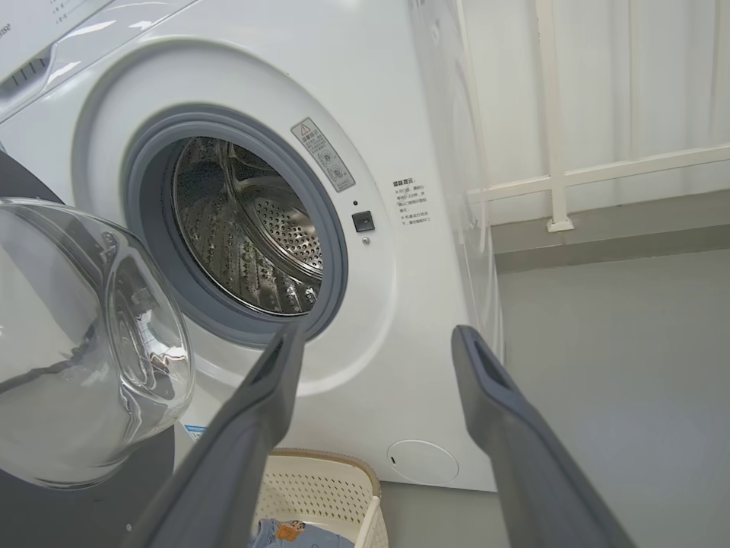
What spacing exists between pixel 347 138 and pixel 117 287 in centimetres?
25.6

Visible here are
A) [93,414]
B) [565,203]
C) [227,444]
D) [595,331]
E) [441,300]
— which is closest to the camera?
[227,444]

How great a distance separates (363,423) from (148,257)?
0.35 metres

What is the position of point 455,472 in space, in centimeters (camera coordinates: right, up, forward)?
(12.5, -27.5, 52.2)

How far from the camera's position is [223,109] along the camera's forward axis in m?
0.38

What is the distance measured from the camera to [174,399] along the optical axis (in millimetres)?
357

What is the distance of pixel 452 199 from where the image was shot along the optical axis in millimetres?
352

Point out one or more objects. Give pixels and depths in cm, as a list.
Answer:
- drum (245, 228): 67.8 cm

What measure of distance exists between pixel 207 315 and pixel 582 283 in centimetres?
85.6

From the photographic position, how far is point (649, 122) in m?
0.91

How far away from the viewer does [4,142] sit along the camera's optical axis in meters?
0.49

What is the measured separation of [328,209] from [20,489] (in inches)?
13.07

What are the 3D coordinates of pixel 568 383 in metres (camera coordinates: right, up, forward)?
(0.364, -0.197, 0.673)

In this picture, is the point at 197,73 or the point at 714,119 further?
the point at 714,119

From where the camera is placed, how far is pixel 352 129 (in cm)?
33.2

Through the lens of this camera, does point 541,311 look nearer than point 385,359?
No

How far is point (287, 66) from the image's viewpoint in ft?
1.05

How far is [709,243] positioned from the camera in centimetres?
87.7
